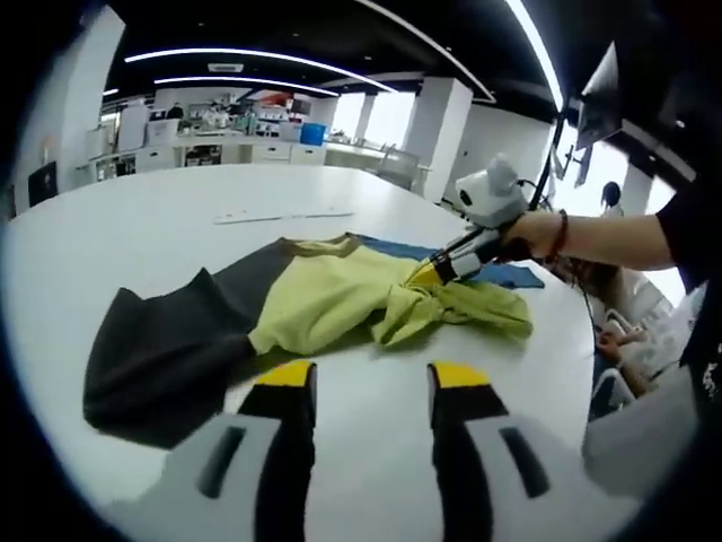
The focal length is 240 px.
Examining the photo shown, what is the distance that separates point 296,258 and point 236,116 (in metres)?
5.816

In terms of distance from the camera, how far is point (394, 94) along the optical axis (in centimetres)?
451.6

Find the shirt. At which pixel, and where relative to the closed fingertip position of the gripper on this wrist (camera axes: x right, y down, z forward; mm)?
[326, 299], offset (-38, -19, 92)

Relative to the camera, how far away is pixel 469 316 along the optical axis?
0.271 m

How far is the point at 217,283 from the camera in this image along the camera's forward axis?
22.8 cm

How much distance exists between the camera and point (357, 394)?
0.170 meters

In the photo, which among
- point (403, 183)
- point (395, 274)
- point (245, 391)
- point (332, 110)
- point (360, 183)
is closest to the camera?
point (245, 391)

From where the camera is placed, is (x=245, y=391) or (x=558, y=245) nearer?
(x=245, y=391)

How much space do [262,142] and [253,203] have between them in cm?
191.0

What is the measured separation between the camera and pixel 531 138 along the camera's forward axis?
3302 mm

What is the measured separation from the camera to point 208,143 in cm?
162.4

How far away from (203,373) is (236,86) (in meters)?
6.634

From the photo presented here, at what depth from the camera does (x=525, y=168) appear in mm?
3558

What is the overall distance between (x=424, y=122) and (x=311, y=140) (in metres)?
2.531

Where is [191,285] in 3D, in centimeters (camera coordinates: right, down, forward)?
(-19.7, 2.1, 20.6)

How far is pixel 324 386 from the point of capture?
0.169 metres

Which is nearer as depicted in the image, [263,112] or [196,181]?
[196,181]

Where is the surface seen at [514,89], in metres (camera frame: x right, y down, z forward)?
(2.503, -3.061, 2.680)

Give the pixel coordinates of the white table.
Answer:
(135, 237)
